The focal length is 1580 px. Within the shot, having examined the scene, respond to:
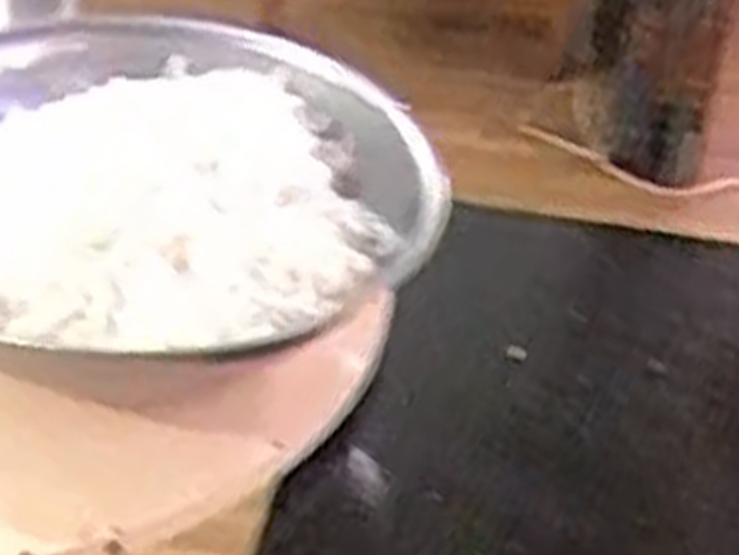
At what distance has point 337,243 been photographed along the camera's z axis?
934 mm

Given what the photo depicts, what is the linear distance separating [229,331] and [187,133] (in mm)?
174

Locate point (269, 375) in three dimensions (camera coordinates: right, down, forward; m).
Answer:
(-0.058, 0.057, 0.912)

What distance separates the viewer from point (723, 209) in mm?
2207

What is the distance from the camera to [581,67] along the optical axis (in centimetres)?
238.8

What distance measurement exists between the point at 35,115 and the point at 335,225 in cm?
20.6

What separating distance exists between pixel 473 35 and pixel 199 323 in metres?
1.702

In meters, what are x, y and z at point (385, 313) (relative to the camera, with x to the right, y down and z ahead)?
(0.010, 0.023, 1.017)

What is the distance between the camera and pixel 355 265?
92.2 cm

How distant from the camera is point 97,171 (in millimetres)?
978

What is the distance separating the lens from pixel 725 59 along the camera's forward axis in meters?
2.193

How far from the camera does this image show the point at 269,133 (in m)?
0.985

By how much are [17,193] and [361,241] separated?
217mm

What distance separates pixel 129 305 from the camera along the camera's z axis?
86.1 centimetres

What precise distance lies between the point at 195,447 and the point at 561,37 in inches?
62.75

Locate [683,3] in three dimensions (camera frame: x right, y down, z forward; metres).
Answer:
(0.439, -0.383, 2.211)

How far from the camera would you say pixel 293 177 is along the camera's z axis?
3.141ft

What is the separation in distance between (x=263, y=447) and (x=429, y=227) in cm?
17.0
